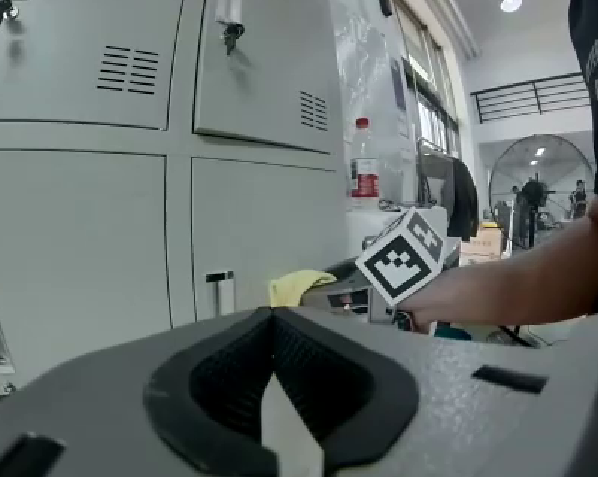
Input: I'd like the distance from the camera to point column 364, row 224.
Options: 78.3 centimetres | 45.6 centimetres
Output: 45.6 centimetres
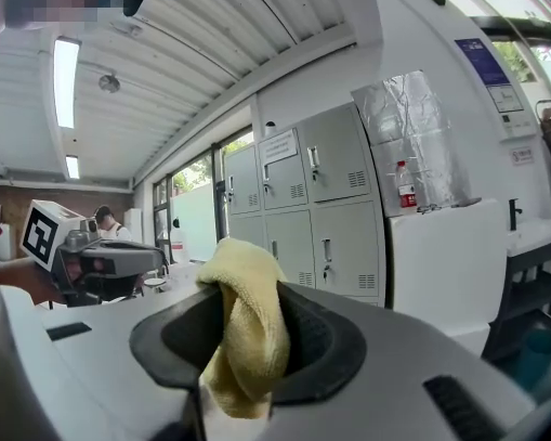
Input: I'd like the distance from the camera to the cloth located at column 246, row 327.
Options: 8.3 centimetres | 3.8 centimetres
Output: 8.3 centimetres
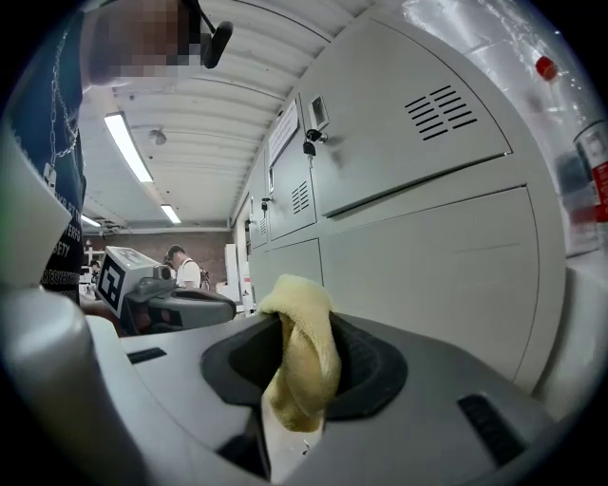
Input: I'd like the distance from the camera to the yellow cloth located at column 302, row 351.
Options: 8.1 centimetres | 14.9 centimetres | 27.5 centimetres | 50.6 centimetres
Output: 8.1 centimetres
